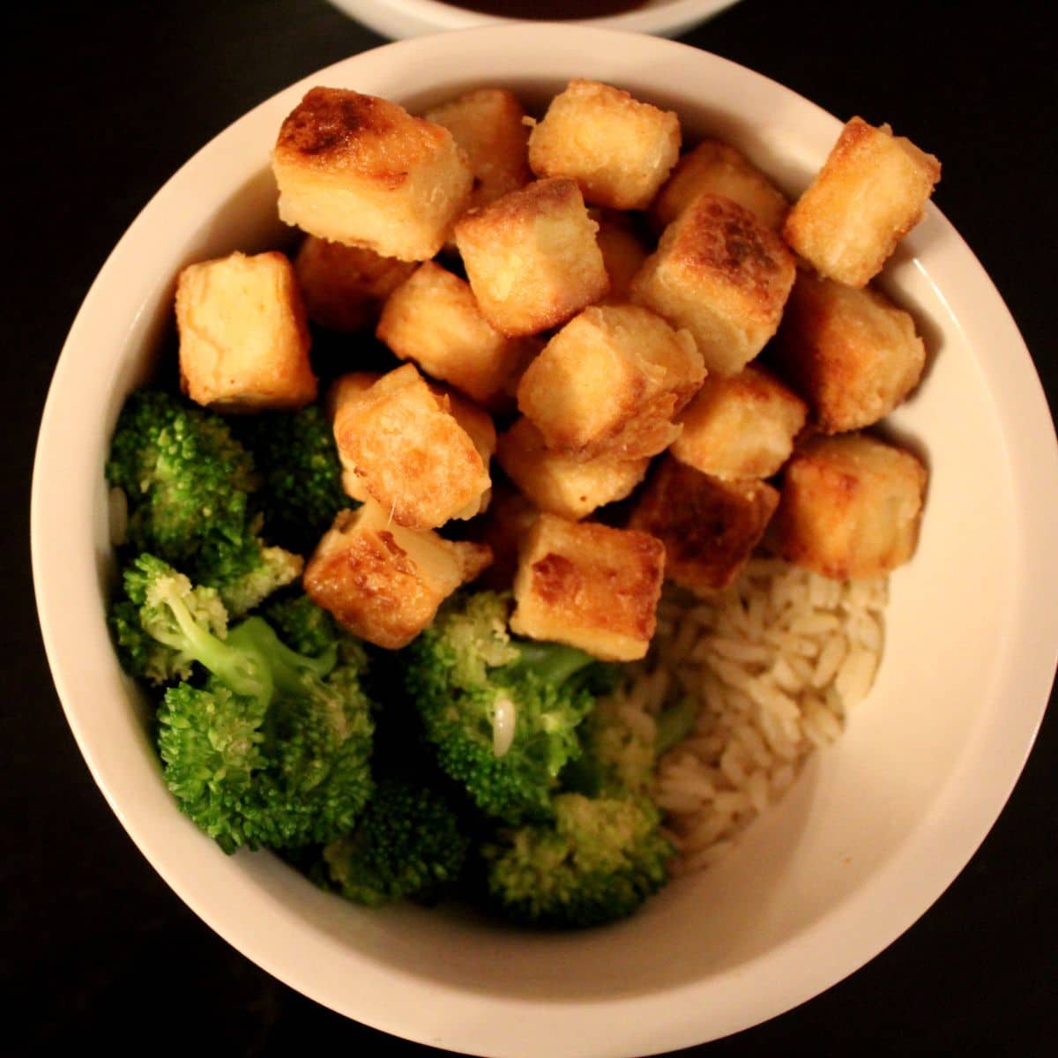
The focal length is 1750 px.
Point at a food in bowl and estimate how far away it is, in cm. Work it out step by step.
Location: (584, 416)
Edge pixels: (298, 867), (724, 149)
Apparent size = √((724 − 298)² + (867 − 149)²) = 835 px
Real size ≈ 12.6 cm
Depth = focal length × real size / apparent size = 1750 × 12.6 / 835 = 26.4 cm
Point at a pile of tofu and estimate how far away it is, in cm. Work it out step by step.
Location: (573, 354)
Edge pixels: (176, 312), (906, 391)
Apparent size = √((906 − 176)² + (391 − 312)²) = 734 px
Real size ≈ 11.0 cm
Depth = focal length × real size / apparent size = 1750 × 11.0 / 734 = 26.2 cm
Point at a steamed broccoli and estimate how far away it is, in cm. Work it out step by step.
Location: (249, 715)
Edge pixels: (133, 562), (343, 831)
Apparent size = √((343 − 133)² + (831 − 562)²) = 341 px
Real size ≈ 4.9 cm
Depth = focal length × real size / apparent size = 1750 × 4.9 / 341 = 25.1 cm
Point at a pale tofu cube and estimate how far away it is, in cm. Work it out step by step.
Location: (369, 175)
Edge pixels: (279, 137), (458, 212)
Apparent size = √((458 − 279)² + (212 − 137)²) = 194 px
Real size ≈ 2.8 cm
Depth = focal length × real size / apparent size = 1750 × 2.8 / 194 = 25.3 cm
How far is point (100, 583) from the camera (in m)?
0.247
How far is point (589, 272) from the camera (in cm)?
25.6
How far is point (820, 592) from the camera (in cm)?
29.2
